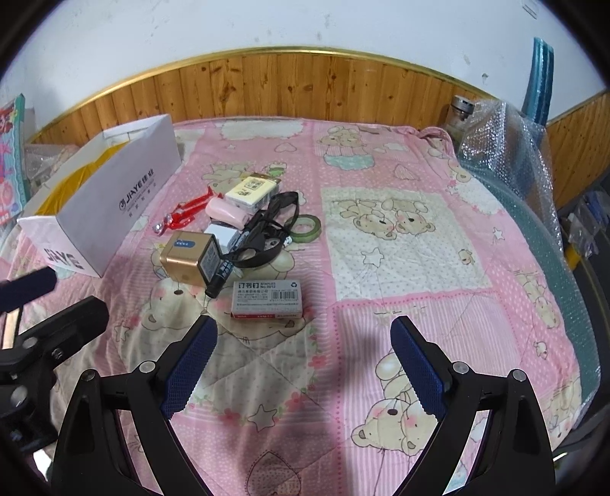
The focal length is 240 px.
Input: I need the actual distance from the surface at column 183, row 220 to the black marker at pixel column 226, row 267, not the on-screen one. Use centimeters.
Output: 13.2 centimeters
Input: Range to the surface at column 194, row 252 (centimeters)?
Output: 22.2 centimeters
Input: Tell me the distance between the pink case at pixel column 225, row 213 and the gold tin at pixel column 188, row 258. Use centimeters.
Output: 9.5 centimeters
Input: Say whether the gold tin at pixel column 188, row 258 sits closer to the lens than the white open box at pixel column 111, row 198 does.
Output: yes
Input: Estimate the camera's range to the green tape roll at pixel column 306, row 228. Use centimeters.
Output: 31.6 centimeters
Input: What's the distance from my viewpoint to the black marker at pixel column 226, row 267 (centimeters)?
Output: 25.4 centimeters
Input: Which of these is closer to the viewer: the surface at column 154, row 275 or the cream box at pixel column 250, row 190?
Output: the surface at column 154, row 275
